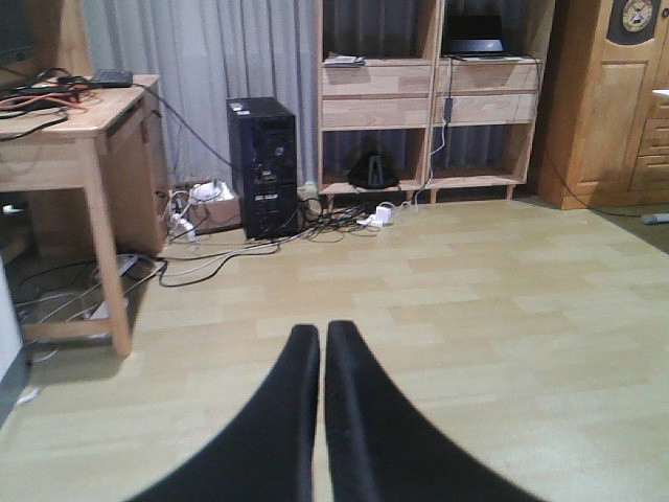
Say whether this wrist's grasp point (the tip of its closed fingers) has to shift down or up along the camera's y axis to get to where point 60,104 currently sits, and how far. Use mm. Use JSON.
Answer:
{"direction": "up", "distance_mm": 399}

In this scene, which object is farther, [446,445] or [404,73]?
[404,73]

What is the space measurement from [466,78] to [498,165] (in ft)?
2.46

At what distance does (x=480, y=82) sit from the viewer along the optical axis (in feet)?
8.60

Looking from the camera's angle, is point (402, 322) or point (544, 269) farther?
point (544, 269)

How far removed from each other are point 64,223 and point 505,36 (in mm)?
2459

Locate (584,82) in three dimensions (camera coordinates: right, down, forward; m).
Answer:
(1.269, -0.716, 2.527)

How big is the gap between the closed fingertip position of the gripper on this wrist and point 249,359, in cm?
154.6

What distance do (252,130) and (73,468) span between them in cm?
143.8

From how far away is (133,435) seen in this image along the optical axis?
131.7cm

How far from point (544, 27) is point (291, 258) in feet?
5.63

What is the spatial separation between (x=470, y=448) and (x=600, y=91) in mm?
2023

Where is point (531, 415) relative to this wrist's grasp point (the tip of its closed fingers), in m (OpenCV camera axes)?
(0.552, 0.461, 1.261)

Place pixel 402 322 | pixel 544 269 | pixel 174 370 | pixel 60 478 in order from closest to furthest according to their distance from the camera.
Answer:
pixel 60 478 < pixel 174 370 < pixel 402 322 < pixel 544 269

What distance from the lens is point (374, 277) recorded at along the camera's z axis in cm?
209.8

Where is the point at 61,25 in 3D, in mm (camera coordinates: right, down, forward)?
(-1131, -886, 2262)

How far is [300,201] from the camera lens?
275.1 centimetres

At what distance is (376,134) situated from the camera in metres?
3.00

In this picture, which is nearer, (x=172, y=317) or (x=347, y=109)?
(x=172, y=317)

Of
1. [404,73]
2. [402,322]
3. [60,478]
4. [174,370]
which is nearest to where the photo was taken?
[60,478]

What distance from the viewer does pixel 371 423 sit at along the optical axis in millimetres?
77

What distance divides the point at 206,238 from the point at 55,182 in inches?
42.08

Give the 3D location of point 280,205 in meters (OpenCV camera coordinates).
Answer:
(-0.194, -0.114, 2.408)

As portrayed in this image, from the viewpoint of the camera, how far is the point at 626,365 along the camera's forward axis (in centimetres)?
158.1

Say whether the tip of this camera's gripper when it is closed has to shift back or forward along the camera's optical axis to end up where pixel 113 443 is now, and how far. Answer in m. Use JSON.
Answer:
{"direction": "forward", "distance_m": 1.174}

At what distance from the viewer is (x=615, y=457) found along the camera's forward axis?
1250 mm

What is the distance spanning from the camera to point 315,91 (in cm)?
265.2
